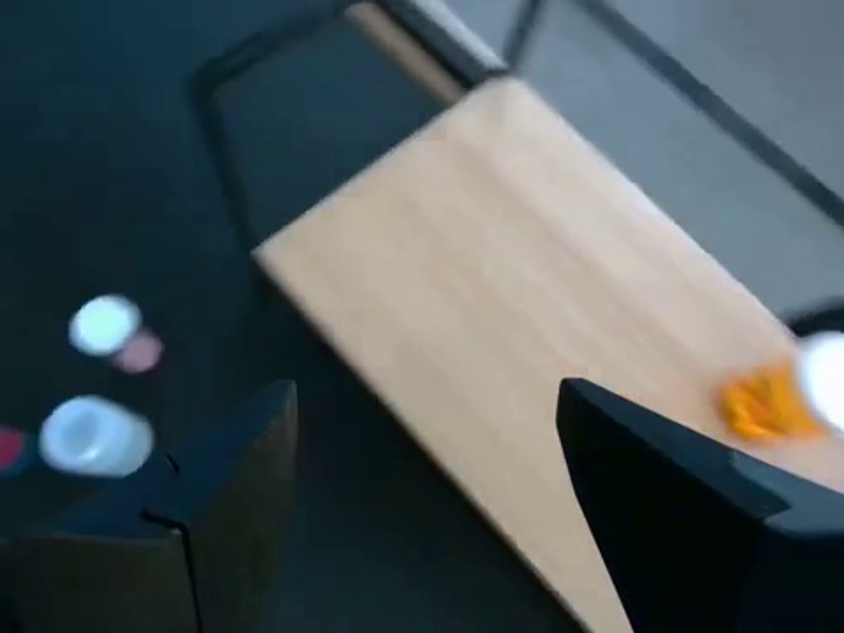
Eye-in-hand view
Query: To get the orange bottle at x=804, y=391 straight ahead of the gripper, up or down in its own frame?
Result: Down.
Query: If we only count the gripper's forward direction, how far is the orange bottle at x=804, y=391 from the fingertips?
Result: About 12.3 cm.
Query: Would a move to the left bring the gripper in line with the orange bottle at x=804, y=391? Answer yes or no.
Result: no
